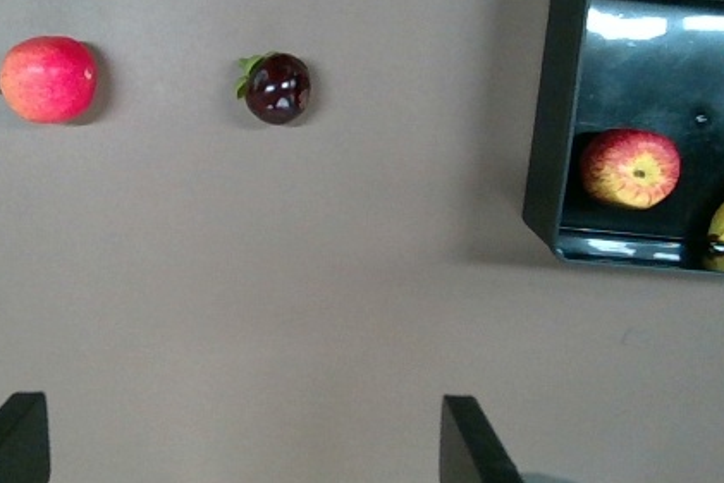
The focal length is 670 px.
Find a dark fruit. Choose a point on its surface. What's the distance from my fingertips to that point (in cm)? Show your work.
Where the fingertips would meet: pixel (244, 429), depth ≈ 16.4 cm
Dark fruit: pixel (274, 85), depth ≈ 55.9 cm
Ahead = object depth - fingertip depth = 55.9 - 16.4 = 39.5 cm
Right of the fingertips ≈ 0.1 cm
Down from the fingertips ≈ -14.0 cm
Total distance = sqrt(ahead^2 + right^2 + down^2) = sqrt(39.5^2 + 0.1^2 + (-14.0)^2) = 41.9 cm
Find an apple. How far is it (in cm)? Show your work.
Position in the image: (630, 165)
Opposite edges: (622, 205), (637, 129)
Size in pixels = sqrt((637 - 622)^2 + (205 - 129)^2) = 77 px
Actual size ≈ 6.4 cm
Depth = focal length * actual size / size in pixels = 670 * 6.4 / 77 = 55.7 cm
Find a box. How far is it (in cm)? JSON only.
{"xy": [645, 54], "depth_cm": 60.1}
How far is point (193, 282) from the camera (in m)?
0.636
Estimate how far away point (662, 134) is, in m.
0.610
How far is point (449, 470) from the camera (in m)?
0.142
